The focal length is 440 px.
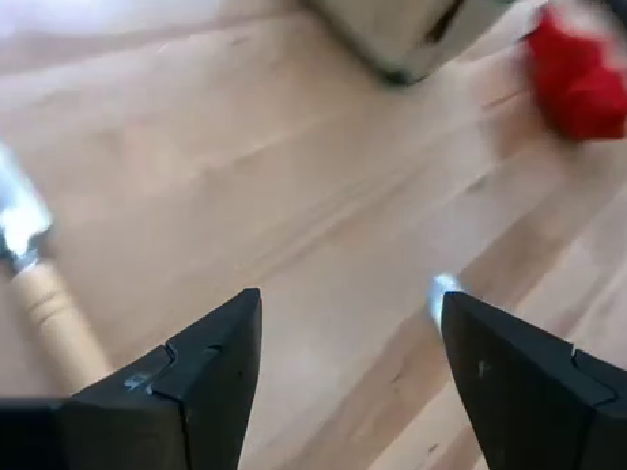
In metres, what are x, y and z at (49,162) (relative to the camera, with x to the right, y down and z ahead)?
(-0.138, -0.038, 0.228)

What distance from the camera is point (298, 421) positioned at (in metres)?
0.235

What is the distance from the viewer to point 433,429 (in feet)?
0.890

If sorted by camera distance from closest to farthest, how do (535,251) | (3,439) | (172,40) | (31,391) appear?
1. (3,439)
2. (31,391)
3. (172,40)
4. (535,251)

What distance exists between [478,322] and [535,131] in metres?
0.466

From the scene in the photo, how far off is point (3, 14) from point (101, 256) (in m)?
0.156

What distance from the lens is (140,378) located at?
0.206ft

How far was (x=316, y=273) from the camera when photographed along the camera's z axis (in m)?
0.277

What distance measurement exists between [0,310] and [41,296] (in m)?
0.017

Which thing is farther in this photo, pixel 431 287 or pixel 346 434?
pixel 431 287

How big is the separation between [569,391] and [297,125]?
0.282m

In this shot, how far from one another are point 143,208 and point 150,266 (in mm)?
34

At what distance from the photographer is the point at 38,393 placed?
18.8 centimetres

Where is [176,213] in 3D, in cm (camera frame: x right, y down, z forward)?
(-7.8, -1.2, 25.0)

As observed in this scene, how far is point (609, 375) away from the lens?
65mm

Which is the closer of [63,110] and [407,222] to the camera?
[63,110]

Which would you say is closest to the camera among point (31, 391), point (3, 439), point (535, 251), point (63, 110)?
point (3, 439)

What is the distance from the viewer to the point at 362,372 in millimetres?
264

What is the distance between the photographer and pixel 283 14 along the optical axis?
36.3cm

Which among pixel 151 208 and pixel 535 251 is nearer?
pixel 151 208

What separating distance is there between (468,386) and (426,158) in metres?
0.306

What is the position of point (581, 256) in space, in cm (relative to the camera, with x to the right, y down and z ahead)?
(25.9, 2.0, 42.3)

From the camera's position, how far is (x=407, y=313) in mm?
298
